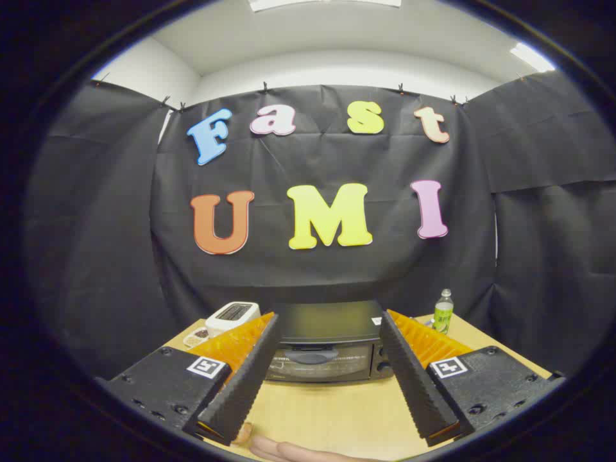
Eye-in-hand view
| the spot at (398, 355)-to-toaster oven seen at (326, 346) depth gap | 272 millimeters. |
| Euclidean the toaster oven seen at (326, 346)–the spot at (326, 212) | 655 millimeters. |
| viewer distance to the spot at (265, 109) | 979 millimeters. |
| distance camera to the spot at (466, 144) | 891 millimeters. |
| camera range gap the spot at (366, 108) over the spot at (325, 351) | 615 millimeters. |
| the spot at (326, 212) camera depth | 907 millimeters. |
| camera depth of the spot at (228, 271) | 867 millimeters. |
